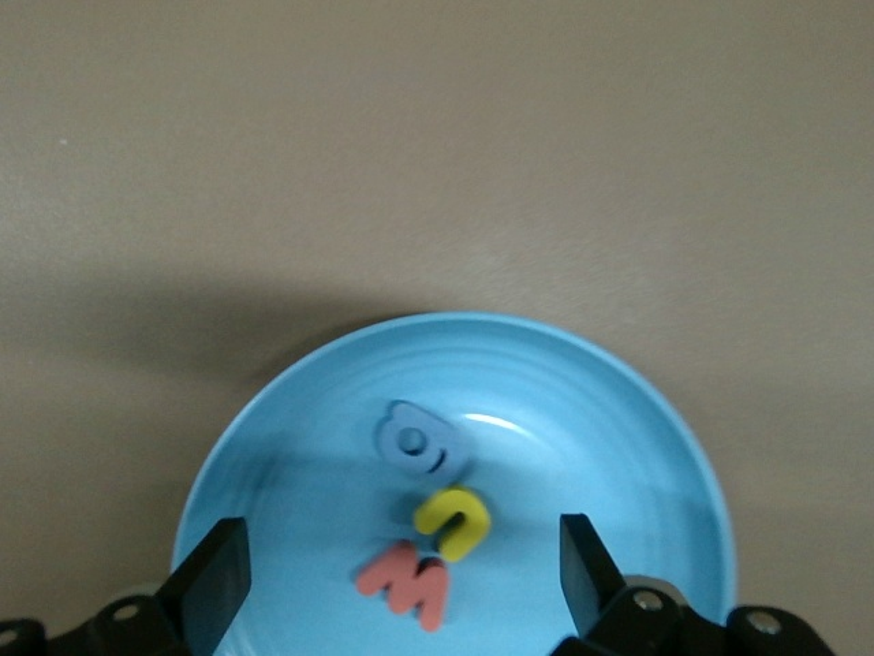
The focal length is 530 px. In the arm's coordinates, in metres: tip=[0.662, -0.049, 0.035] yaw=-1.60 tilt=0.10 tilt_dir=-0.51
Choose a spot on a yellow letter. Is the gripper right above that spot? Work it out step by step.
Yellow letter: pixel (454, 525)
Going straight down, the gripper lands at: (406, 486)
Error right in the image ≈ 0.018 m
Error up in the image ≈ -0.014 m
Image right, in the arm's axes = (cos(yaw), sin(yaw)) = (cos(-1.60), sin(-1.60)) = (-0.029, -1.000)
Image up, in the arm's axes = (-sin(yaw), cos(yaw)) = (1.000, -0.029)
Move = error right × image right + error up × image up = 0.018 × (-0.029, -1.000) + (-0.014) × (1.000, -0.029) = (-0.015, -0.018) m
Goal = tip + move = (0.662, -0.049) + (-0.015, -0.018) = (0.647, -0.067) m
Length of the move = √((-0.015)² + (-0.018)²) = 0.023 m
Lined up (within 0.02 m)? 0.023 ≥ 0.02, so no
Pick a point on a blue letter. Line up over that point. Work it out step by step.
Blue letter: pixel (417, 443)
Going straight down, the gripper lands at: (406, 486)
Error right in the image ≈ 0.005 m
Error up in the image ≈ 0.016 m
Image right, in the arm's axes = (cos(yaw), sin(yaw)) = (cos(-1.60), sin(-1.60)) = (-0.029, -1.000)
Image up, in the arm's axes = (-sin(yaw), cos(yaw)) = (1.000, -0.029)
Move = error right × image right + error up × image up = 0.005 × (-0.029, -1.000) + 0.016 × (1.000, -0.029) = (0.016, -0.005) m
Goal = tip + move = (0.662, -0.049) + (0.016, -0.005) = (0.678, -0.054) m
Length of the move = √(0.016² + (-0.005)²) = 0.017 m
Lined up before moving (within 0.02 m)? 0.017 < 0.02, so yes
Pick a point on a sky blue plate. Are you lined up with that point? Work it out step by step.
Sky blue plate: pixel (615, 453)
Going straight down, the gripper lands at: (406, 486)
Error right in the image ≈ 0.078 m
Error up in the image ≈ 0.012 m
Image right, in the arm's axes = (cos(yaw), sin(yaw)) = (cos(-1.60), sin(-1.60)) = (-0.029, -1.000)
Image up, in the arm's axes = (-sin(yaw), cos(yaw)) = (1.000, -0.029)
Move = error right × image right + error up × image up = 0.078 × (-0.029, -1.000) + 0.012 × (1.000, -0.029) = (0.010, -0.078) m
Goal = tip + move = (0.662, -0.049) + (0.010, -0.078) = (0.672, -0.127) m
Length of the move = √(0.010² + (-0.078)²) = 0.079 m
Lined up (within 0.02 m)? 0.079 ≥ 0.02, so no
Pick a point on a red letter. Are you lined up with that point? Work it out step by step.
Red letter: pixel (406, 581)
Going straight down, the gripper lands at: (406, 486)
Error right in the image ≈ 0.000 m
Error up in the image ≈ -0.034 m
Image right, in the arm's axes = (cos(yaw), sin(yaw)) = (cos(-1.60), sin(-1.60)) = (-0.029, -1.000)
Image up, in the arm's axes = (-sin(yaw), cos(yaw)) = (1.000, -0.029)
Move = error right × image right + error up × image up = 0.000 × (-0.029, -1.000) + (-0.034) × (1.000, -0.029) = (-0.034, 0.001) m
Goal = tip + move = (0.662, -0.049) + (-0.034, 0.001) = (0.628, -0.048) m
Length of the move = √((-0.034)² + 0.001²) = 0.034 m
Lined up (within 0.02 m)? 0.034 ≥ 0.02, so no
